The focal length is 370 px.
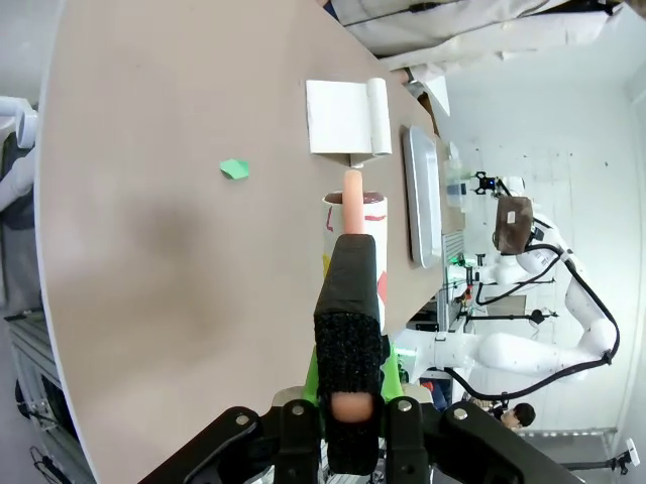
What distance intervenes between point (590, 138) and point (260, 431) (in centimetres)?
414.8

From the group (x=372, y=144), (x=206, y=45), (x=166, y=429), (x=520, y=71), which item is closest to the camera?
(x=166, y=429)

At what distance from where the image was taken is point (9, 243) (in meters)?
0.736

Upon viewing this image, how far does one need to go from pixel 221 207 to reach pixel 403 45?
676 millimetres

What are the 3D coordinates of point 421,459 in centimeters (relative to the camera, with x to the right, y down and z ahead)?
(2.4, 5.2, 7.8)

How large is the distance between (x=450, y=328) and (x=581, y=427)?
2.723 m

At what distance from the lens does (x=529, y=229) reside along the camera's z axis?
93.9cm

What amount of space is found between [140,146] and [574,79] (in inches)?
165.91

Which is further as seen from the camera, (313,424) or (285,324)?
(285,324)

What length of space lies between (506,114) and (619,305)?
2.355m

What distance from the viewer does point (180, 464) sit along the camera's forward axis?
74 mm

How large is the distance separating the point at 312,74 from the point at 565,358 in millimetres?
989

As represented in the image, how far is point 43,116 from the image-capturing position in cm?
17.7

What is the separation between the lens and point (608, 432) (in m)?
2.860

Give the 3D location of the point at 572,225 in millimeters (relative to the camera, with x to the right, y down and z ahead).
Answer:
(2553, -229, 3140)

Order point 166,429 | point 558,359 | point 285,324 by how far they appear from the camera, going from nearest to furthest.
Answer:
point 166,429 → point 285,324 → point 558,359

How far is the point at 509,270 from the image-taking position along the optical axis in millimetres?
2003

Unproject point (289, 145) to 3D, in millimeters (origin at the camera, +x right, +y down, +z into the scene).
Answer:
(-40, -122, 427)

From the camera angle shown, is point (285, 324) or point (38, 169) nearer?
point (38, 169)

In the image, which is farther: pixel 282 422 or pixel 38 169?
pixel 38 169

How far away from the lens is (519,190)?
195.4 centimetres

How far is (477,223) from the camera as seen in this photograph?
11.615 ft

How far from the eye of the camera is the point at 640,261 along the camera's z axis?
2.720 metres
